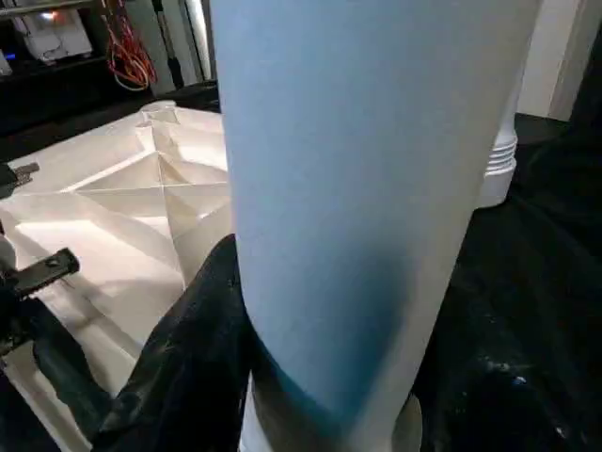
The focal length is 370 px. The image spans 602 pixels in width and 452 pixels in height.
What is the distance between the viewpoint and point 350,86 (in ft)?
0.14

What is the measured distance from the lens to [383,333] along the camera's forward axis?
62 mm

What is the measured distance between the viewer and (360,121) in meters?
0.04

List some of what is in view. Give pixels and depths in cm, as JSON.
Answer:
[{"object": "held leg", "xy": [368, 187], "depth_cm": 4.9}]

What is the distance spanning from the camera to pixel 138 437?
0.05 meters

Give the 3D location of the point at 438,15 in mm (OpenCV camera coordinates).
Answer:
(15, -24, 41)

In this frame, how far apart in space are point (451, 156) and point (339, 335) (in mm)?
33

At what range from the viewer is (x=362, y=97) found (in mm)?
44

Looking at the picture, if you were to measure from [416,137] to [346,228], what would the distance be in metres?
0.01

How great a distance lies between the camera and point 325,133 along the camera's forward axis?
0.153 feet

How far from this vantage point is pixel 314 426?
7.3 centimetres

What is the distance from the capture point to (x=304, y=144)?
4.8 cm

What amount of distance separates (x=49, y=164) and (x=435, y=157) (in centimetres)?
58.4

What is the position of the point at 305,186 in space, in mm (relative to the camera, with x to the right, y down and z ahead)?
(1, -6, 51)
